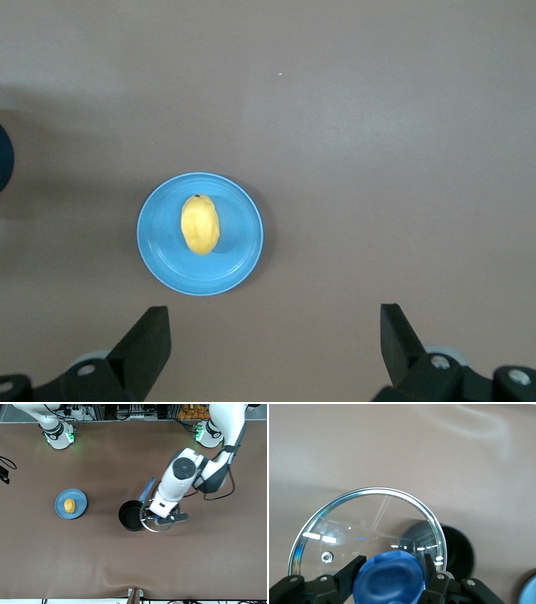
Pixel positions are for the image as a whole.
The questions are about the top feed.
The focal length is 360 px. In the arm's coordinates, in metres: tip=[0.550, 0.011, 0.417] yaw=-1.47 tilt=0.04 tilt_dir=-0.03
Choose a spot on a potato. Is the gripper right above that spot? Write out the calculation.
Potato: at (200, 224)
Spot straight below the gripper: (288, 198)
Offset right in the image ≈ -0.127 m
Offset up in the image ≈ -0.027 m
Image right, in the arm's axes = (cos(yaw), sin(yaw)) = (cos(-1.47), sin(-1.47)) = (0.101, -0.995)
Image up, in the arm's axes = (-sin(yaw), cos(yaw)) = (0.995, 0.101)
Move = offset right × image right + offset up × image up = -0.127 × (0.101, -0.995) + (-0.027) × (0.995, 0.101) = (-0.040, 0.124) m
Goal = tip + move = (0.550, 0.011) + (-0.040, 0.124) = (0.510, 0.135) m
Distance to move = √((-0.040)² + 0.124²) = 0.130 m
Lined up (within 0.02 m)? 0.130 ≥ 0.02, so no
